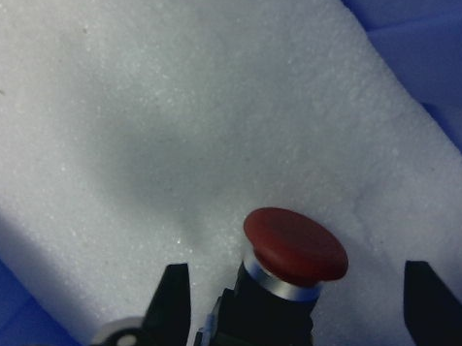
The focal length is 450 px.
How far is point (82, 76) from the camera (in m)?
0.170
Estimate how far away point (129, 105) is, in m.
0.171
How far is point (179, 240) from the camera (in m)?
0.177
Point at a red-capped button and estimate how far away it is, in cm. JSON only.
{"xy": [294, 247], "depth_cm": 14.8}
